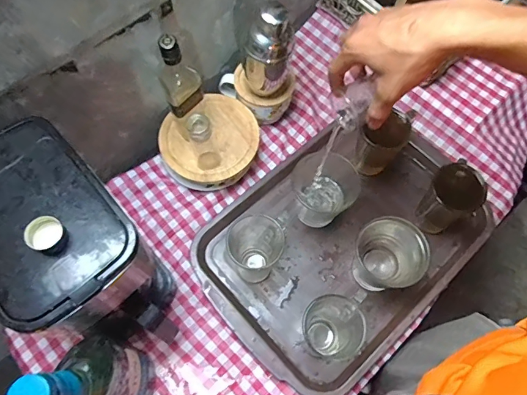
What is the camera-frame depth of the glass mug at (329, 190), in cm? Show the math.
Edge pixels: (322, 148), (322, 227)
Real size parallel to the image plane ≈ 12.0 cm
Size in the image = 227 − 148 = 79 px
Focal length ≈ 420 px
Distance = focal length × real size ÷ size in the image = 420 × 12.0 ÷ 79 = 63.8 cm
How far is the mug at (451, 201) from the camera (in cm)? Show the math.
Edge pixels: (475, 169), (423, 231)
Real size parallel to the image plane ≈ 11.9 cm
Size in the image = √((475 − 423)² + (231 − 169)²) = 81 px
Distance = focal length × real size ÷ size in the image = 420 × 11.9 ÷ 81 = 61.7 cm
